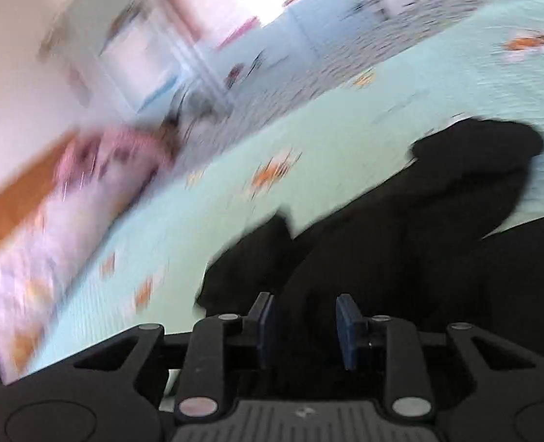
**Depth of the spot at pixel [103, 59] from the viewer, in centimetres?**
240.2 centimetres

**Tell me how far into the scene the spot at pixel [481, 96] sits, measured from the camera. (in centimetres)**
42.0 centimetres

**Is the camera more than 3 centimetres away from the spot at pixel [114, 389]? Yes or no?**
yes

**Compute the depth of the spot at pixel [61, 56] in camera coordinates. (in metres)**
2.194 metres

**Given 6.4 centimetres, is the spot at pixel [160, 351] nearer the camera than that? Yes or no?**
no

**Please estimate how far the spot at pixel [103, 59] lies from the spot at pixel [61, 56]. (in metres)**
0.354 metres

